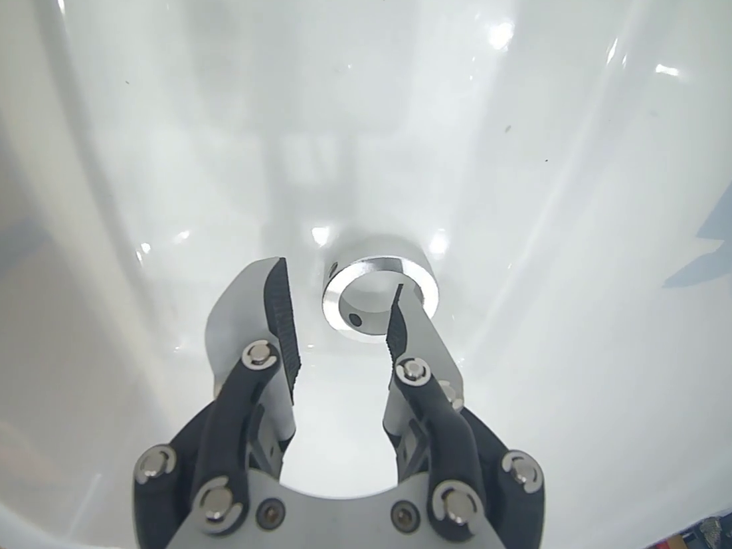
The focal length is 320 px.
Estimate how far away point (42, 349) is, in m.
0.123
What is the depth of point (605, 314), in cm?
16.2
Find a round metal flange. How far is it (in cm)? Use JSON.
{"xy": [382, 263], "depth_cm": 12.4}
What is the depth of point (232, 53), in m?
0.093
